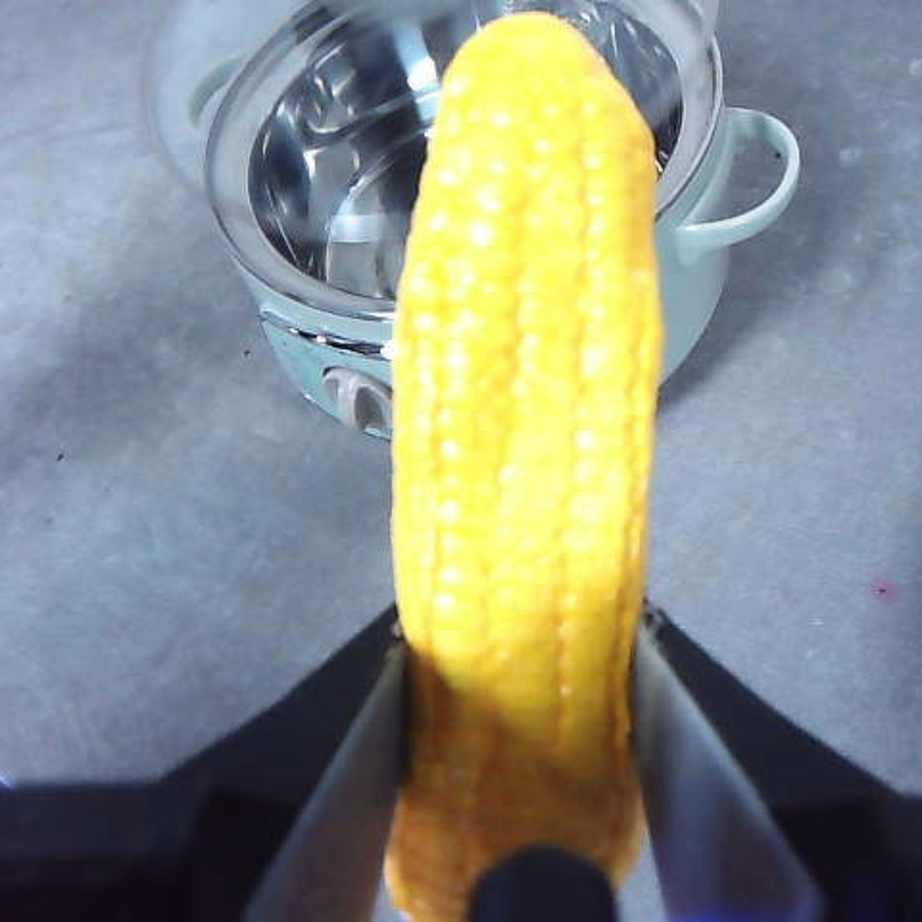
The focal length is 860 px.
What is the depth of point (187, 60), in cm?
46.8
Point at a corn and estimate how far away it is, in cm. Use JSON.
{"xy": [527, 335], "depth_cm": 11.0}
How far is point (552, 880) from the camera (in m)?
0.08
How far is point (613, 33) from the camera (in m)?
0.42
